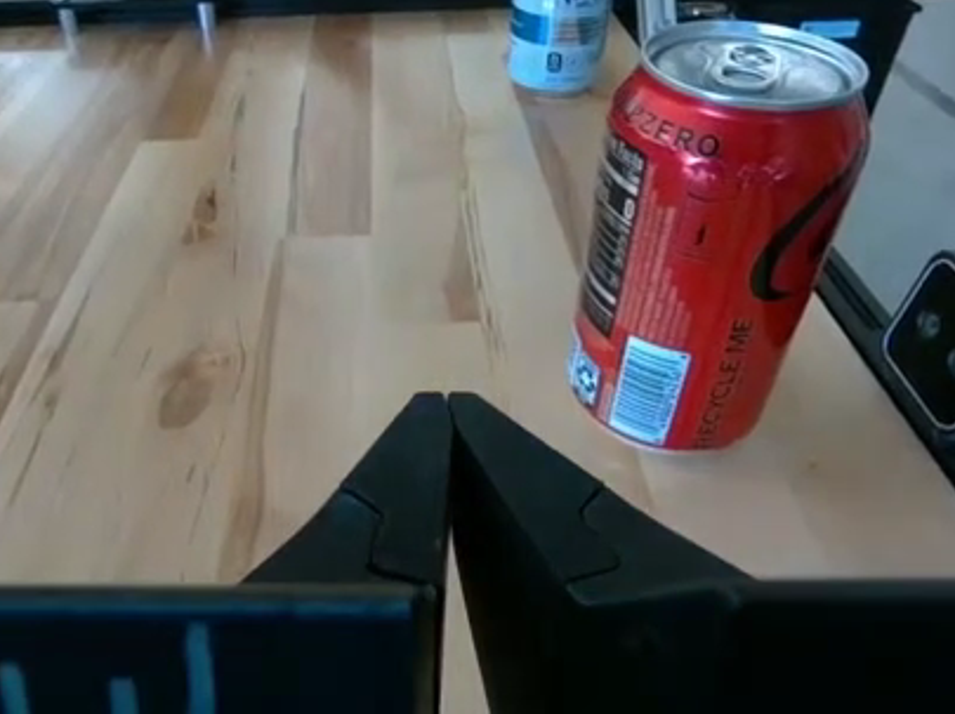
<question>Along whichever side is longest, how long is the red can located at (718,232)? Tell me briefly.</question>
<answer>Around 128 millimeters, longest side.</answer>
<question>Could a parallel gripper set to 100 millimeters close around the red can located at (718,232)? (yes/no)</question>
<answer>Yes.</answer>
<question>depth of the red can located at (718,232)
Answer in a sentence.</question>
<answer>The depth is 194 millimeters.</answer>
